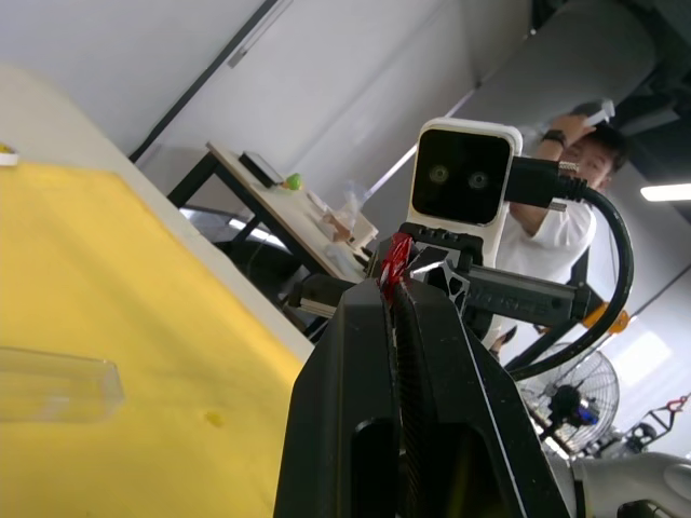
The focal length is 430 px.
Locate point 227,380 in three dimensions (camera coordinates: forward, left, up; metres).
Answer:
(0.410, 0.109, -0.129)

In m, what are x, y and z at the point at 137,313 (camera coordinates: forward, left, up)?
(0.382, 0.184, -0.059)

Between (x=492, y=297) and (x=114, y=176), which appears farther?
(x=114, y=176)

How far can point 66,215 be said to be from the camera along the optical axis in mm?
419

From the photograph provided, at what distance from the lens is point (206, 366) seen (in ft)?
1.312

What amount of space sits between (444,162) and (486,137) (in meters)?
0.021

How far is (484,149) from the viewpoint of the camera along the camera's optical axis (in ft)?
0.599

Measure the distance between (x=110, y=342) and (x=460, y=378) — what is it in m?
0.332

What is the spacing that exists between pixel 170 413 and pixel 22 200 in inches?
9.65

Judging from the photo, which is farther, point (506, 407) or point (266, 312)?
point (266, 312)

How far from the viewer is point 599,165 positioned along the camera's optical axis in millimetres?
1054

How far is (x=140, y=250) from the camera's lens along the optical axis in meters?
0.481

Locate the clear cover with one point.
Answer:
[57, 382]

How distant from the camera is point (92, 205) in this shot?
0.473m

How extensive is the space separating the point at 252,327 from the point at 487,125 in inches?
17.36

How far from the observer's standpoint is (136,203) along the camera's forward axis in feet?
1.866

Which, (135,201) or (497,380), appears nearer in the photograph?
(497,380)

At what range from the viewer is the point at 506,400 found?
6.2cm
